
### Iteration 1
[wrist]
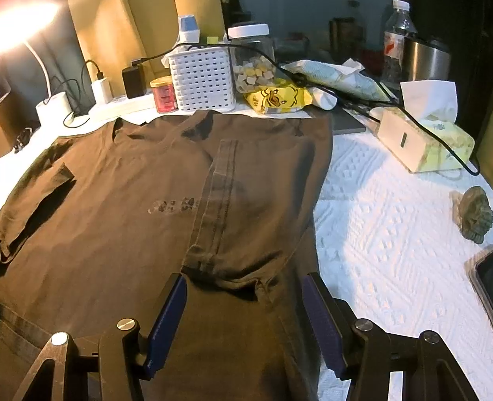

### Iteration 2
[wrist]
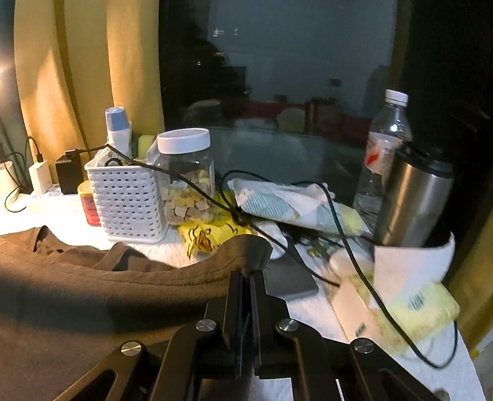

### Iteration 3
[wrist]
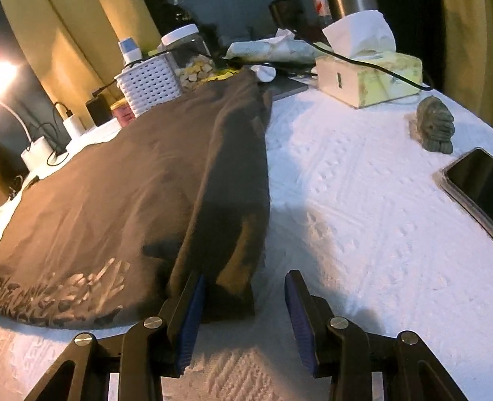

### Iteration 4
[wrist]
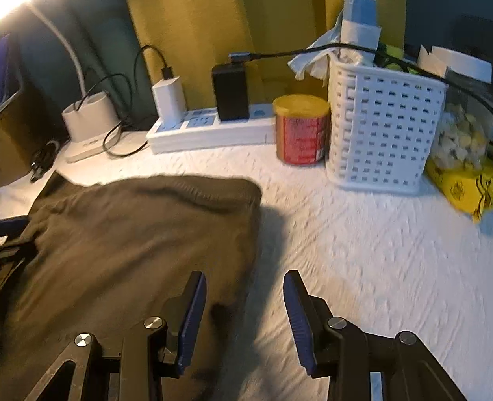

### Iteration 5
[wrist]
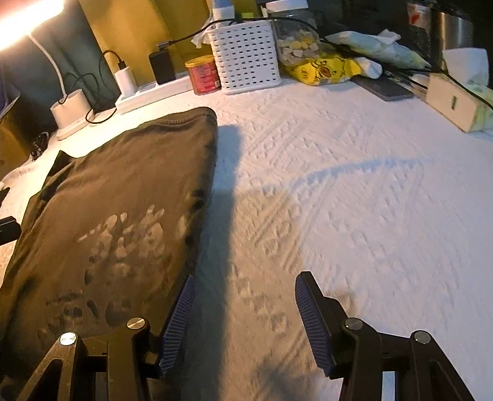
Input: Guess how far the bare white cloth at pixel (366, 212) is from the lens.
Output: 16.8 centimetres
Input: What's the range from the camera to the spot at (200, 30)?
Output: 35.5 centimetres
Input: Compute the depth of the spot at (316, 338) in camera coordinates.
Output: 7.9 centimetres
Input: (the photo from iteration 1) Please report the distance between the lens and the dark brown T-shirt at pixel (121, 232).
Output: 20.3 centimetres
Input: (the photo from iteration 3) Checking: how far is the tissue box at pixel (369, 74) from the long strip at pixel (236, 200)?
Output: 20.0 centimetres
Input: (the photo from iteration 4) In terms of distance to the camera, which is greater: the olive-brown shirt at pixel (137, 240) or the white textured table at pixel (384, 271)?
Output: the olive-brown shirt
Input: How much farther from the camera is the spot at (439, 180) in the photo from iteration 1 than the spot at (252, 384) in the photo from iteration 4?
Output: 12.5 centimetres
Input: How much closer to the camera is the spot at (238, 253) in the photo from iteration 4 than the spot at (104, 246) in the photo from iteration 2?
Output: 14.2 centimetres
